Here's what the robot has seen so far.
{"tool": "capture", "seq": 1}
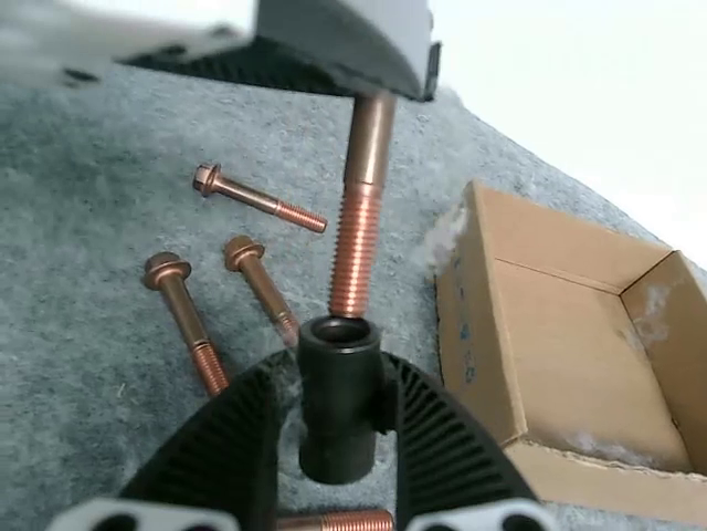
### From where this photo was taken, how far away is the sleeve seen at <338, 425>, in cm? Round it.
Estimated at 11 cm.

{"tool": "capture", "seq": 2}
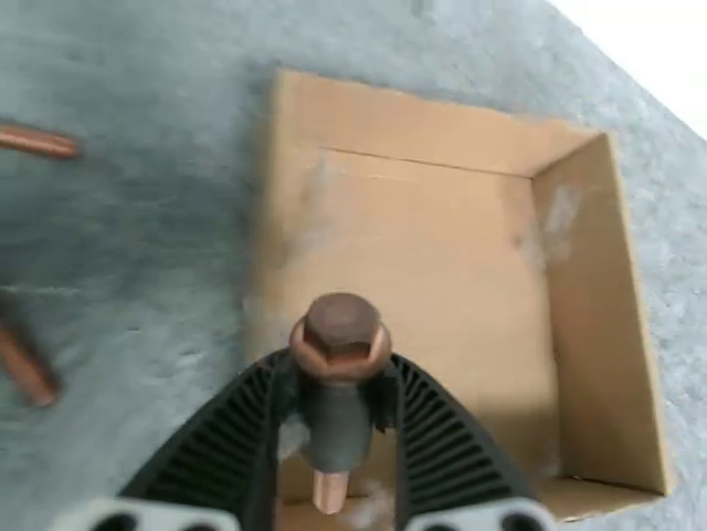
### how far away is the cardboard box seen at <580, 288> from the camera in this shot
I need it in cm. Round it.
Around 23 cm.

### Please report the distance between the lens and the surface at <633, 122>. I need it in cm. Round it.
Close to 31 cm.

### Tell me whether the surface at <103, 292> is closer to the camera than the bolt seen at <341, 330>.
no

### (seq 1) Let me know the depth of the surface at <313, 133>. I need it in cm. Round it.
Its depth is about 35 cm.

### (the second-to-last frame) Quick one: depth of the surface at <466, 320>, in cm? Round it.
Close to 24 cm.

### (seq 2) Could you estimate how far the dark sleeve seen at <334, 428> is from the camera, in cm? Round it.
It's roughly 11 cm from the lens.

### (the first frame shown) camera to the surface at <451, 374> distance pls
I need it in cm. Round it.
Close to 24 cm.

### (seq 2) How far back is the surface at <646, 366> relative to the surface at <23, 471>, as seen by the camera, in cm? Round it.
The surface at <646, 366> is farther by 3 cm.

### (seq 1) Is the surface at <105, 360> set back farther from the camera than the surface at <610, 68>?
no

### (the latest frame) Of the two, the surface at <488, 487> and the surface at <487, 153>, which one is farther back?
The more distant is the surface at <487, 153>.

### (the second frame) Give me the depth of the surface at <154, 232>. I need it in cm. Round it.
I'd say 20 cm.

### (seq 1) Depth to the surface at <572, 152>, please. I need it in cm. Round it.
The camera is 44 cm from the surface at <572, 152>.

